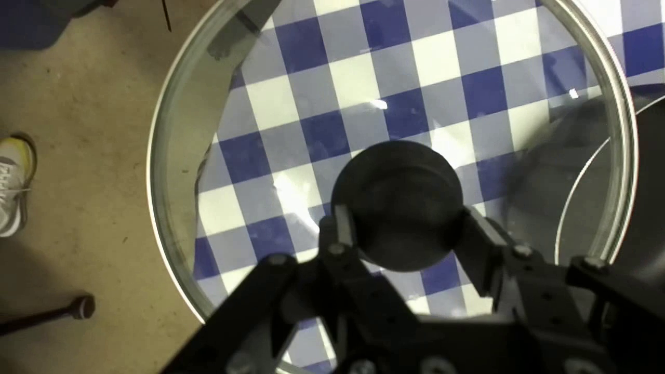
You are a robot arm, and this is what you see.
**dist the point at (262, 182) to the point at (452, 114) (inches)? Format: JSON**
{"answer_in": 7.9}

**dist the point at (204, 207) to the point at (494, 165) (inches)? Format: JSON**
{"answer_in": 11.8}

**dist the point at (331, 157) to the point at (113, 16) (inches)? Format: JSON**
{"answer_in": 37.7}

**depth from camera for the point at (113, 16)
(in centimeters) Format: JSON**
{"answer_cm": 101.6}

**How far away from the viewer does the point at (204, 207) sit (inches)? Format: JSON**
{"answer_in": 15.3}

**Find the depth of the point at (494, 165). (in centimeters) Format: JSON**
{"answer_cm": 39.2}

